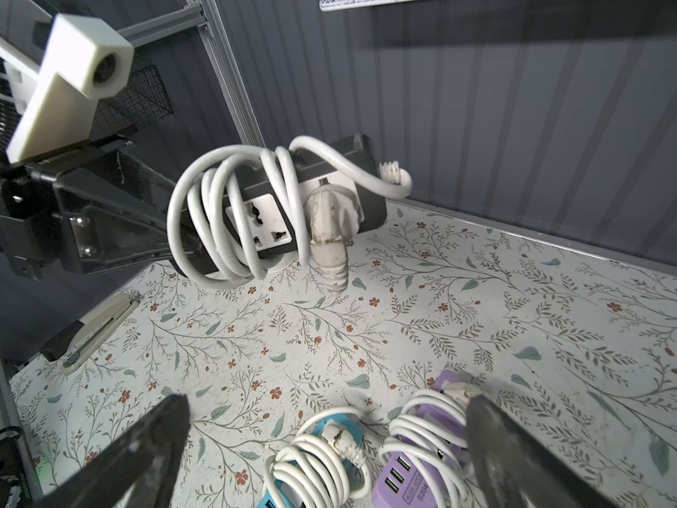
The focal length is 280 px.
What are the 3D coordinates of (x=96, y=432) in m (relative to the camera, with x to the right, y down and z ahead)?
(-0.365, 0.251, 0.419)

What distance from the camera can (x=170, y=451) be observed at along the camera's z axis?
81mm

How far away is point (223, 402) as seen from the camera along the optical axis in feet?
1.36

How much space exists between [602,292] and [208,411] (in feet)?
1.94

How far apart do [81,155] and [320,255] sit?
0.546ft

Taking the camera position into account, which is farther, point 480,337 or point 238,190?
point 480,337

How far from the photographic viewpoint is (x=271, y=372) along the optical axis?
0.43 m

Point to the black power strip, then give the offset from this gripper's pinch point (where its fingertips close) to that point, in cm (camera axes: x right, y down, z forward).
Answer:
(270,221), offset (-3.9, -6.8, 7.5)

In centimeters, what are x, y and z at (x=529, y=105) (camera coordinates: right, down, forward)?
(27.9, -20.3, 42.5)

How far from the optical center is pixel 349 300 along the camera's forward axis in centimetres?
49.3

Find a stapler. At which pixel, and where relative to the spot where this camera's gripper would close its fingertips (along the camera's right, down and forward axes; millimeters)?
(88,329), offset (-453, 79, 409)

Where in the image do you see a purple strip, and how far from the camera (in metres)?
[414,475], 0.274 metres

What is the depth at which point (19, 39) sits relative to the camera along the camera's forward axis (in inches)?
5.13

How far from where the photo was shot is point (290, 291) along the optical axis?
52.8 cm

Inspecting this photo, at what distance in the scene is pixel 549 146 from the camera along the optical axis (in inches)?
17.45

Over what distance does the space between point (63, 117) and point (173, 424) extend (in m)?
0.18

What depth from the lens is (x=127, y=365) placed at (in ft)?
1.60

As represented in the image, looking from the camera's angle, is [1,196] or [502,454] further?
[1,196]

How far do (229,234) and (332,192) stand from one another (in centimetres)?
6.6

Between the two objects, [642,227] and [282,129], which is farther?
[282,129]
